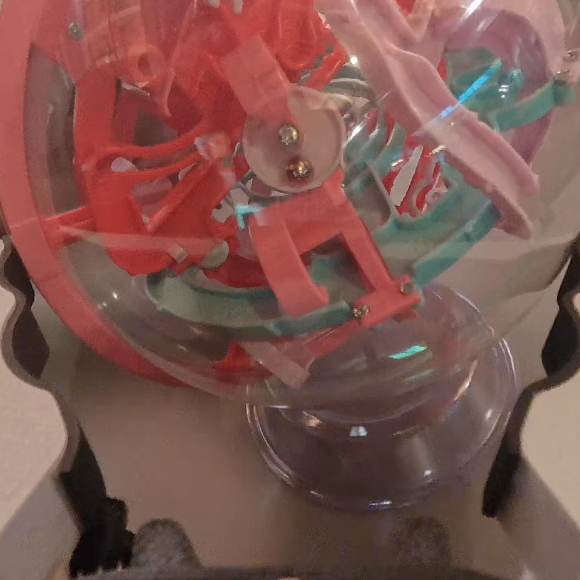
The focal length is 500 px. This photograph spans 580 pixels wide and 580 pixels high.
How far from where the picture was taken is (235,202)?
10.1cm

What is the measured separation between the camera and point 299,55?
9.6 centimetres

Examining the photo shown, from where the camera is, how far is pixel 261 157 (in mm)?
96

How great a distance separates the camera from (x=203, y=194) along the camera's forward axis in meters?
0.102

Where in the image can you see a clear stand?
(378, 442)

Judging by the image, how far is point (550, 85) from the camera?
0.328 ft

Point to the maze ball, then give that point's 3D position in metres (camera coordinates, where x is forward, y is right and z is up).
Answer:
[279, 84], at (0.093, -0.002, 0.039)

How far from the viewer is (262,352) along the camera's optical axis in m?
0.112

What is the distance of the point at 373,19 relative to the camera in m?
0.094

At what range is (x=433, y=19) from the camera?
0.095 m
